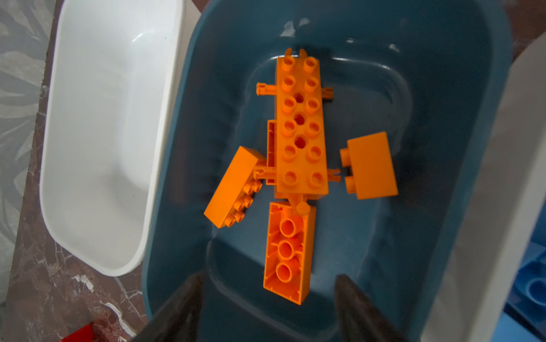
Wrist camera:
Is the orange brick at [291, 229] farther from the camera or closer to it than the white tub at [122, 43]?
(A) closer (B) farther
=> A
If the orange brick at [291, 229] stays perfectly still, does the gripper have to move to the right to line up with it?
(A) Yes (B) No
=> A
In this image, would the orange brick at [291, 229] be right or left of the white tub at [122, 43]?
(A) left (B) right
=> B
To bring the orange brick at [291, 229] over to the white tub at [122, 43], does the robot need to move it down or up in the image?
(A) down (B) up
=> B
